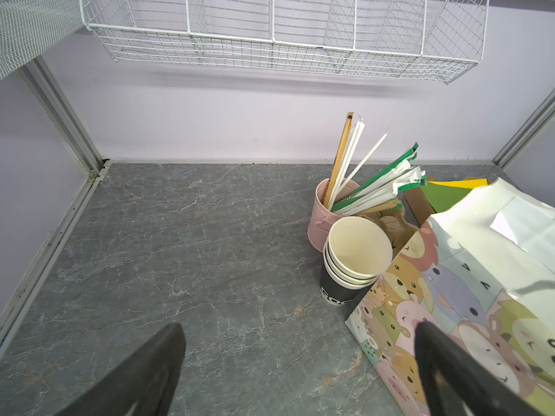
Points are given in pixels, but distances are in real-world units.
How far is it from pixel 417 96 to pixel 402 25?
0.568ft

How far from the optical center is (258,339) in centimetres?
37.1

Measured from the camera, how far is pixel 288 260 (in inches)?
17.95

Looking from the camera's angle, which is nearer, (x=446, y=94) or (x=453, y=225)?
(x=453, y=225)

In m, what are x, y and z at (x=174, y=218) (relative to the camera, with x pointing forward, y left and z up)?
(0.506, 0.212, -0.020)

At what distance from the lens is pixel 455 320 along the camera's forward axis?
0.190 metres

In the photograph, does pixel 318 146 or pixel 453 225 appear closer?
pixel 453 225

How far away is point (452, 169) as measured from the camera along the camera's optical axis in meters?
0.661

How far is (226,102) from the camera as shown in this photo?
1.789 feet

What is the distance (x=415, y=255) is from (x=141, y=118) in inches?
23.98

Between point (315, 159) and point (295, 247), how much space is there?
0.981 ft

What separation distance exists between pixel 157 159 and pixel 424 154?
77.0cm

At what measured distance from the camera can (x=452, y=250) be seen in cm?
17.3

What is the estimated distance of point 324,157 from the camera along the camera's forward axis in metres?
0.674

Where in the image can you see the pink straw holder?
(332, 212)

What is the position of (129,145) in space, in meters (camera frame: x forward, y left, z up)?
(0.608, 0.364, 0.145)

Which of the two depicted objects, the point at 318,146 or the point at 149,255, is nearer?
the point at 149,255

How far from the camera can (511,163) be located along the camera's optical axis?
692mm
